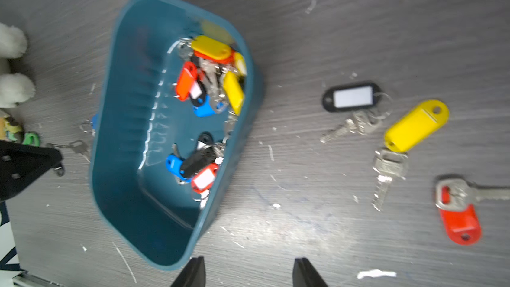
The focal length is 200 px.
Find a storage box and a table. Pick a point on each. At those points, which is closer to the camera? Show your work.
Storage box: at (123, 132), depth ≈ 25.6 cm
Table: at (381, 15), depth ≈ 17.2 cm
Compare the depths: 17.2 < 25.6
Closer: table
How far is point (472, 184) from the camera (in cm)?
16.3
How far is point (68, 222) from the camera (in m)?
0.431
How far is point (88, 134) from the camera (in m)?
0.365
